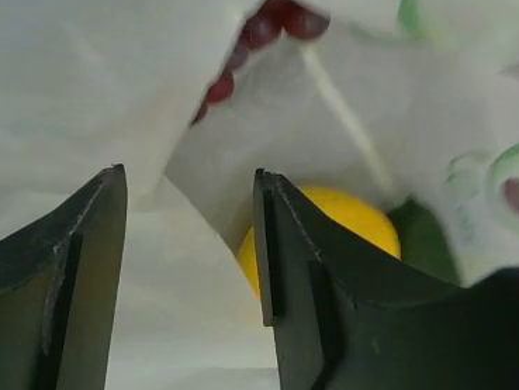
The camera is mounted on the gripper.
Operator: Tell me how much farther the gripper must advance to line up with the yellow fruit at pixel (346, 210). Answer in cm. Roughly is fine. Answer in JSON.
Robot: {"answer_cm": 6}
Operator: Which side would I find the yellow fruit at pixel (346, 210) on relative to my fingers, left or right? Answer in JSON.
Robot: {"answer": "right"}
